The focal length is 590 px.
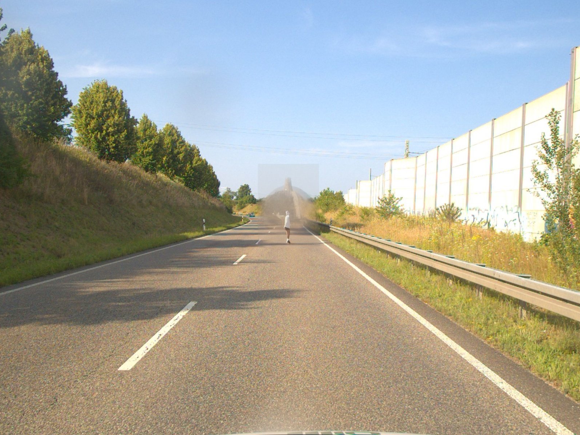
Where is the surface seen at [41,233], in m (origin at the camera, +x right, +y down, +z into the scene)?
(-9.17, 0.58, 21.83)

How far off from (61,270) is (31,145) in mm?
21455

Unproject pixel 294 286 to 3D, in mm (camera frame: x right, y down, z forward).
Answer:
(89, 1382, 12273)

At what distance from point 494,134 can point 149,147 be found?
1661 inches

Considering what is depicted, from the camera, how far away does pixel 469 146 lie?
3866 centimetres

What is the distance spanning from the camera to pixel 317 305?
386 inches

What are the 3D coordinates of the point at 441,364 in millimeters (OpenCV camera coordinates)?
(1596, 1474, 6137)

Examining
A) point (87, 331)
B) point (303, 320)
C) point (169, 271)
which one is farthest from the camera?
point (169, 271)

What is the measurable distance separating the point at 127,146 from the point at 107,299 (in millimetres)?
42109

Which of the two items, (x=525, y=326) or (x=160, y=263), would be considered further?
(x=160, y=263)

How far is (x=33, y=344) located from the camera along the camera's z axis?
6719 mm

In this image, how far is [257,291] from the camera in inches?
451

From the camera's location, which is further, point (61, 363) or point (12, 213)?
point (12, 213)

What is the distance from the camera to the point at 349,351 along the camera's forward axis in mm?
6550

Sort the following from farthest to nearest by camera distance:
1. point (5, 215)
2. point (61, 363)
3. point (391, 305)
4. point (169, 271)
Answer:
point (5, 215) > point (169, 271) > point (391, 305) > point (61, 363)

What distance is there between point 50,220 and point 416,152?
48.0 metres

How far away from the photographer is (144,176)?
59.8 meters

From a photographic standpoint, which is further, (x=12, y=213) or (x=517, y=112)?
(x=517, y=112)

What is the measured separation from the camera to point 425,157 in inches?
2141

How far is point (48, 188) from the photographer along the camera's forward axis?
27564mm

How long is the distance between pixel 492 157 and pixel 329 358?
30.1 meters

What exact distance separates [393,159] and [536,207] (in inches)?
1445

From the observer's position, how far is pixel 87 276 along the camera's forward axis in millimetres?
13663
